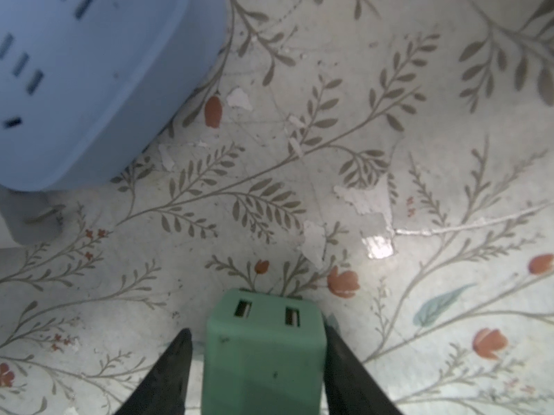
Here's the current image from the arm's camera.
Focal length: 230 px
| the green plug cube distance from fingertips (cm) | 2.1 |
